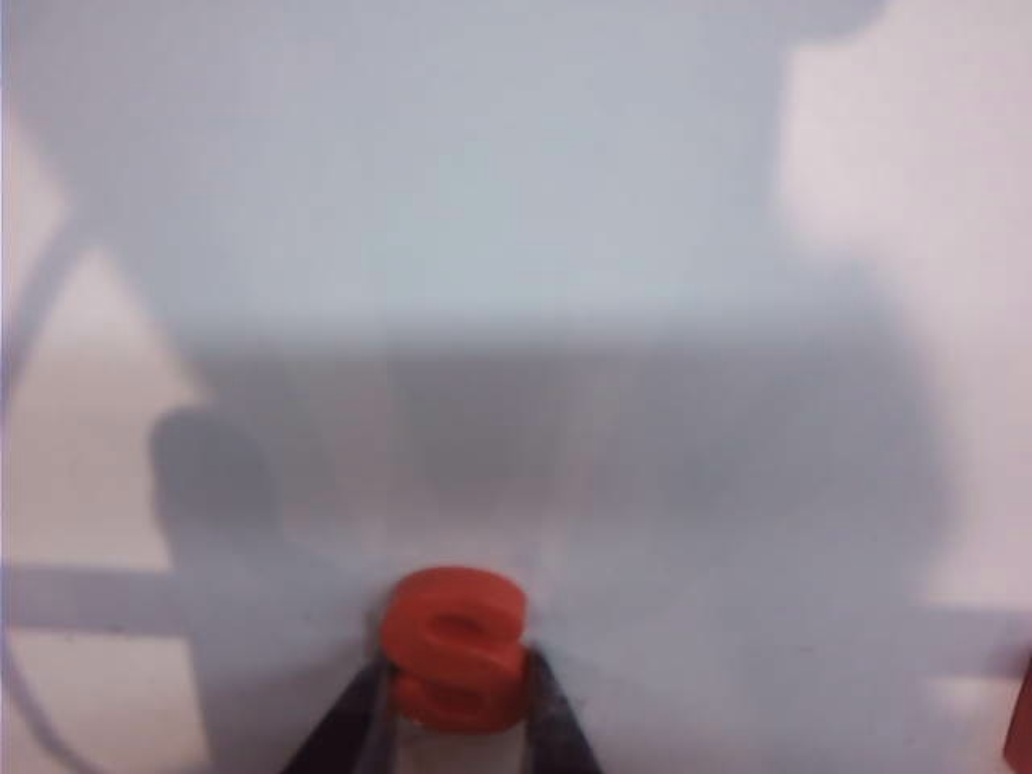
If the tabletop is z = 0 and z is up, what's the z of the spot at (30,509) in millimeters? 0 millimeters
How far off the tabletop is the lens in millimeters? 81 millimeters
